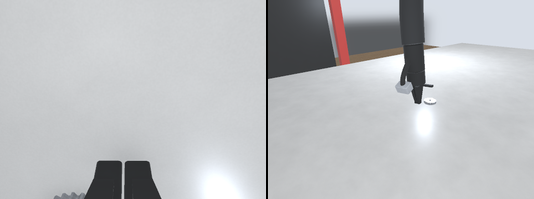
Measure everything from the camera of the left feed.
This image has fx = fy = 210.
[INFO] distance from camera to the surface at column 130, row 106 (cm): 7.2
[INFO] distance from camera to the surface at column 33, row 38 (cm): 6.5
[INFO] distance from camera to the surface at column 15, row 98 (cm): 7.4
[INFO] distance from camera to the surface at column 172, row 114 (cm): 7.2
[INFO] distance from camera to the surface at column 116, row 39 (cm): 6.3
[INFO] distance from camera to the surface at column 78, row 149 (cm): 8.1
